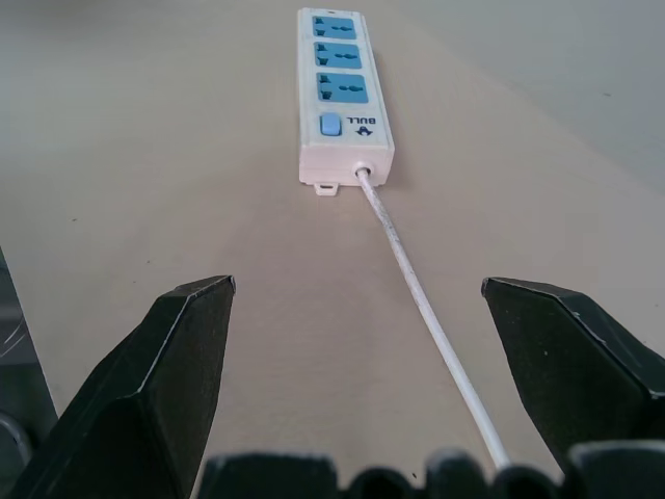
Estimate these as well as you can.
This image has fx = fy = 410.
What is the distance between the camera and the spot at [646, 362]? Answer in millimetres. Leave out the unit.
61
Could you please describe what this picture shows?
A white power strip with blue sockets and a white cord lies on a pale surface, seen between the two dark jaws of a gripper.
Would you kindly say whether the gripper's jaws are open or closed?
They are open
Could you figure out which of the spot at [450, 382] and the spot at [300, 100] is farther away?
spot at [300, 100]
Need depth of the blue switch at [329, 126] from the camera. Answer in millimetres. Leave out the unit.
243
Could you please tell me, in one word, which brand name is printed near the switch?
BULL
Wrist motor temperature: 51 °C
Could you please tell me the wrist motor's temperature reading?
51 °C
